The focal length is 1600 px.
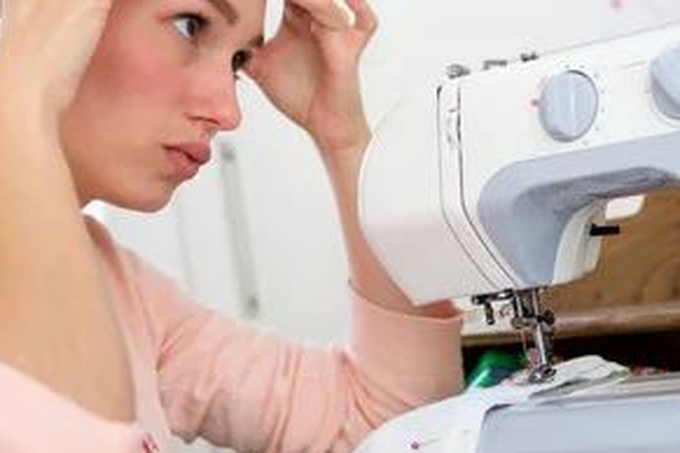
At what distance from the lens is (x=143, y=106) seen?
1.33 m

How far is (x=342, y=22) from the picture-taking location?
1.60m

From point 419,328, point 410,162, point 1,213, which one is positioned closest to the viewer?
point 1,213

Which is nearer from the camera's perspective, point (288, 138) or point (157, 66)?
point (157, 66)

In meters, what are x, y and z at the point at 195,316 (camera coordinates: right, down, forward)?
(-0.14, 0.09, 1.61)

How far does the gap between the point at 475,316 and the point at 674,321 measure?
45 centimetres

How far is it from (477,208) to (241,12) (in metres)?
0.31

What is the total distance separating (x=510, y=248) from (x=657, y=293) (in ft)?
1.83

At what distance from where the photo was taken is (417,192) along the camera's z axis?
1260 millimetres

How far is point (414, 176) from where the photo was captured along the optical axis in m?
1.27

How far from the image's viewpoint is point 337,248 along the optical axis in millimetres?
2288

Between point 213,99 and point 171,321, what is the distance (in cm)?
32

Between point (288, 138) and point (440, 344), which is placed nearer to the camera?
point (440, 344)

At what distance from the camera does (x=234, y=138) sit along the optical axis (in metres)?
2.35

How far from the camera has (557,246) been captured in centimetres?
125

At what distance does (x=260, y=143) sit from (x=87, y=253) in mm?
1264

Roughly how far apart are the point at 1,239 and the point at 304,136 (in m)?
1.26

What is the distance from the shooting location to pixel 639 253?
1.75m

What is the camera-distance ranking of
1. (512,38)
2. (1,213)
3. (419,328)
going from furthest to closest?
(512,38)
(419,328)
(1,213)

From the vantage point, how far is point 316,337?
2297 millimetres

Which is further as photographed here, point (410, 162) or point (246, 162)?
point (246, 162)

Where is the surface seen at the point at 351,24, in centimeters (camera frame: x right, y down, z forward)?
(1, -21, 162)

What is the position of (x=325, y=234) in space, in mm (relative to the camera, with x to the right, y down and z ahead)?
(-20, 12, 2298)
